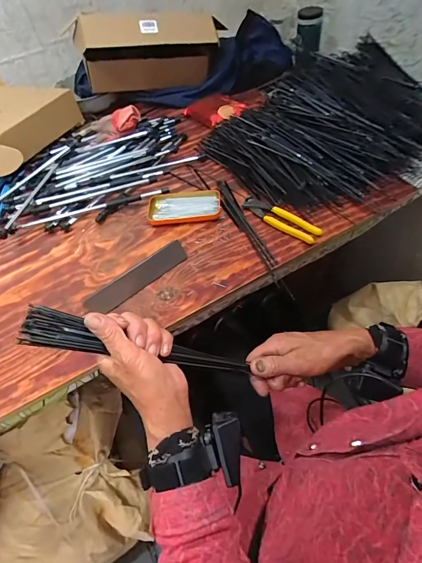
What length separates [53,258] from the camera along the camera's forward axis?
672 millimetres

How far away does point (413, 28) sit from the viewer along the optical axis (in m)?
0.784

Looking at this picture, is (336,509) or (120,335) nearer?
(336,509)

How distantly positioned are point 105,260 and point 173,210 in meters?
0.176

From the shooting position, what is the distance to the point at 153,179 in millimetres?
771

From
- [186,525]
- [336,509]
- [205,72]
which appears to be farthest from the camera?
[205,72]

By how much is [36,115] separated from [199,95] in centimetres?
47.8

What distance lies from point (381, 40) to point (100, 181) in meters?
0.776

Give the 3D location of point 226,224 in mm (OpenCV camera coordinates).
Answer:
(31, -113, 688)

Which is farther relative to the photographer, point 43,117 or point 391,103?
point 43,117

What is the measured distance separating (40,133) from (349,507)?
1.082m

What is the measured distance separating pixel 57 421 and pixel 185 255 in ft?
1.431

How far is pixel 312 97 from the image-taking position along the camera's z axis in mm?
793

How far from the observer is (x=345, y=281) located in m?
1.161

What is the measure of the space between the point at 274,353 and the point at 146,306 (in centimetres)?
25.2

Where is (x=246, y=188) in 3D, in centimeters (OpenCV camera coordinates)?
(7.5, -19.8, 74.4)

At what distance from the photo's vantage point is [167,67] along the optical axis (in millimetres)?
970

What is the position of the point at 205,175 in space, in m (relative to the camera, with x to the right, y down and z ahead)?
(-0.013, -0.245, 0.800)

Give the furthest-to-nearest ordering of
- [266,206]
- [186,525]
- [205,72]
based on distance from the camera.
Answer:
[205,72] > [266,206] > [186,525]

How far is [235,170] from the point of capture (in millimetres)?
785

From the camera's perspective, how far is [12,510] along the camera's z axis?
77.7 centimetres

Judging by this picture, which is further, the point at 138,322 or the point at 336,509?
the point at 138,322

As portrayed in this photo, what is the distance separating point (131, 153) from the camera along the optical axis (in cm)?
82.8
